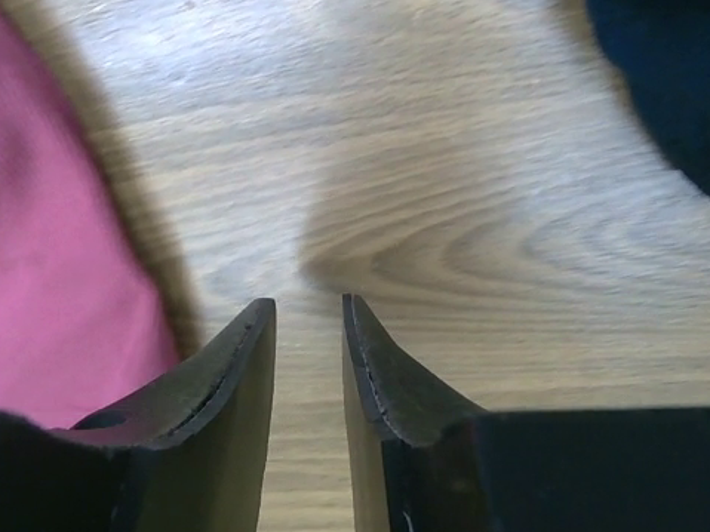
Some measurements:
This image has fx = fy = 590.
### Would the gripper have to move left or right to meet the red cloth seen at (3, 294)?
[A] left
[B] right
A

### How far forward, along the gripper's axis, is the red cloth from the tips of the jaws?
[A] 0.6 inches
[B] 1.1 inches
B

